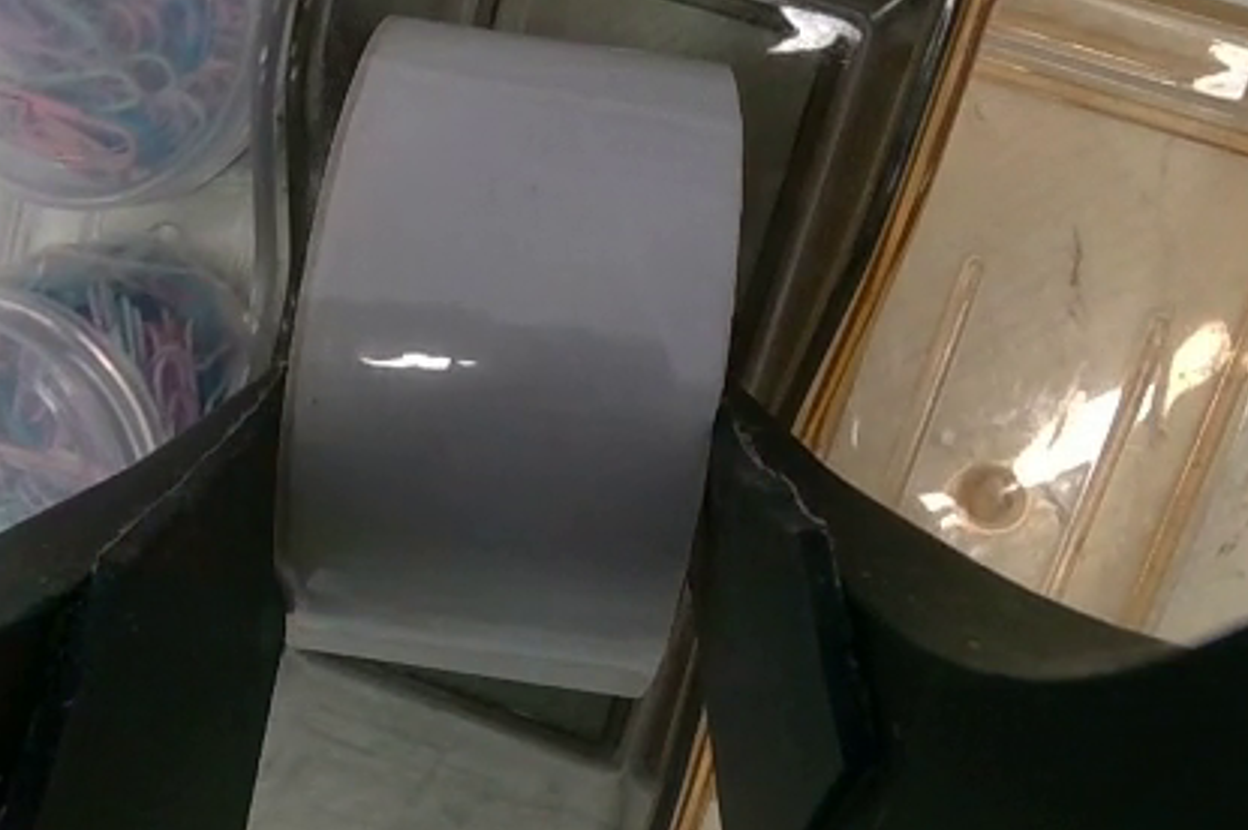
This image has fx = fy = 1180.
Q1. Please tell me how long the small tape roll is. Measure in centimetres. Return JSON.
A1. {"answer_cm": 7.6}

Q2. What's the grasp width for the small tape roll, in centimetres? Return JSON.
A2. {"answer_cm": 4.6}

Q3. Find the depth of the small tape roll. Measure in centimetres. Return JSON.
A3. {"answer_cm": 12.6}

